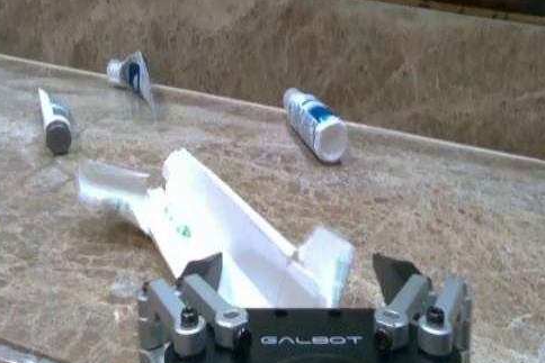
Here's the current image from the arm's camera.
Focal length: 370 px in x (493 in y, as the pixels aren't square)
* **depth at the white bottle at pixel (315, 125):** 38.1 cm
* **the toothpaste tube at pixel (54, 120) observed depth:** 34.5 cm
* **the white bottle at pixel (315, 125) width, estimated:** 4.3 cm
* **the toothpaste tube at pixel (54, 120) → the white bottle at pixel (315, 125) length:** 25.3 cm
